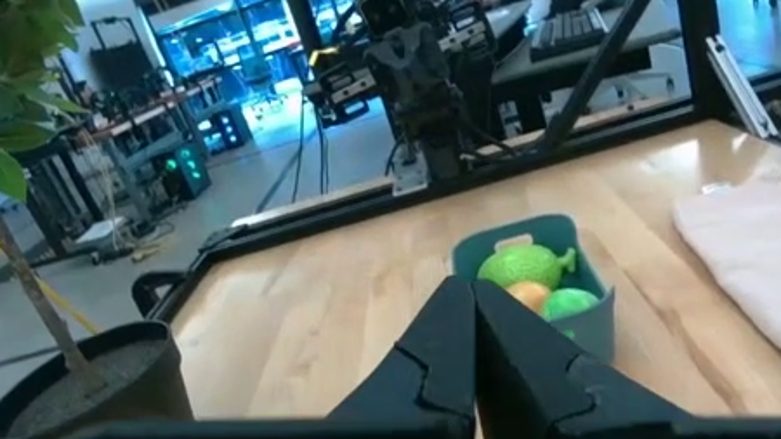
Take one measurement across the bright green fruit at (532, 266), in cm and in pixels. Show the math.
True size ≈ 7.4 cm
Endpoints: (483, 265), (573, 268)
Apparent size = √((573 − 483)² + (268 − 265)²) = 90 px
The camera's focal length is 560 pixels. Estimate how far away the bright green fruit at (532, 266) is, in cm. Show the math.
Distance from the camera = focal length × true size / apparent size = 560 × 7.4 / 90 = 46.0 cm
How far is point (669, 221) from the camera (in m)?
0.533
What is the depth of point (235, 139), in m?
5.220
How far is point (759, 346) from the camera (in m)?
0.355
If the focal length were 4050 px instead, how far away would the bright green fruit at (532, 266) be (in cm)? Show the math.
Distance from the camera = focal length × true size / apparent size = 4050 × 7.4 / 90 = 333.0 cm
